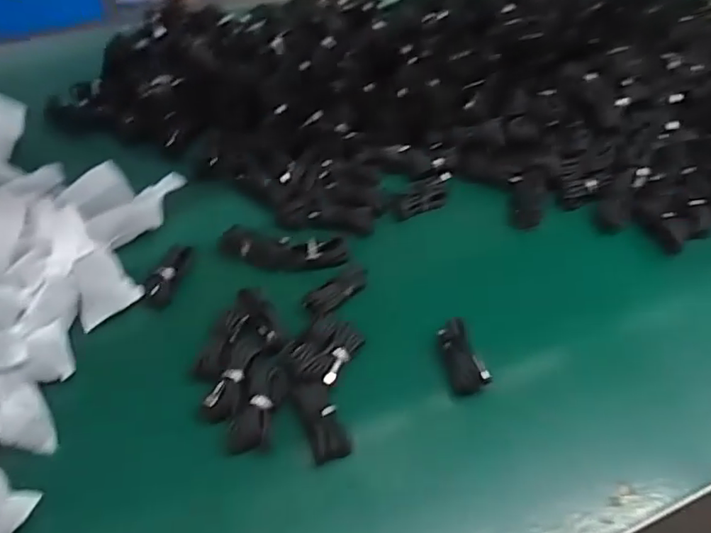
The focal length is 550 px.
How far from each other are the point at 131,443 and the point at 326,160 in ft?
1.336

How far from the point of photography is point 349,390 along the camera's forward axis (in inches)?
30.58

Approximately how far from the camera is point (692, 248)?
669 mm

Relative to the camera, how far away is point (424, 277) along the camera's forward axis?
2.563 feet

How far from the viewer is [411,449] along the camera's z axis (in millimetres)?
775

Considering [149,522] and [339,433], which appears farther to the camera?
[149,522]

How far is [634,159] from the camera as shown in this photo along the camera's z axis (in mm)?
694

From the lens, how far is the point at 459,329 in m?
0.564

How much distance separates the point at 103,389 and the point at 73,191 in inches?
9.25

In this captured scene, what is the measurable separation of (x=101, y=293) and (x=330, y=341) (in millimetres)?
251

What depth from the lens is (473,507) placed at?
75.1 cm

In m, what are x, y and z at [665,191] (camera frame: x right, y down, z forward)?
(0.386, -0.093, 0.690)

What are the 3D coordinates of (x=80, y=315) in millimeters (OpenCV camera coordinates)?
(-284, 51, 567)

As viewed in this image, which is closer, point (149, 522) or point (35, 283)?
point (35, 283)

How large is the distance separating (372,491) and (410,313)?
0.818ft

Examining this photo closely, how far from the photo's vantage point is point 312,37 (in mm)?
778

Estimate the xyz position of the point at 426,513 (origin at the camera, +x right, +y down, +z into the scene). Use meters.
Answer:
(0.097, 0.337, 0.755)

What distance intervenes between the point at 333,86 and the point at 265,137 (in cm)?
11.7

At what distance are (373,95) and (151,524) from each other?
59.9cm

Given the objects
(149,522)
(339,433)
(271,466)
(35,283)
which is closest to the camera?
(339,433)

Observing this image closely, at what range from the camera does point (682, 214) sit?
2.195ft

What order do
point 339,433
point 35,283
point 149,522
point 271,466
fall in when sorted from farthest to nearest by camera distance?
point 271,466
point 149,522
point 35,283
point 339,433
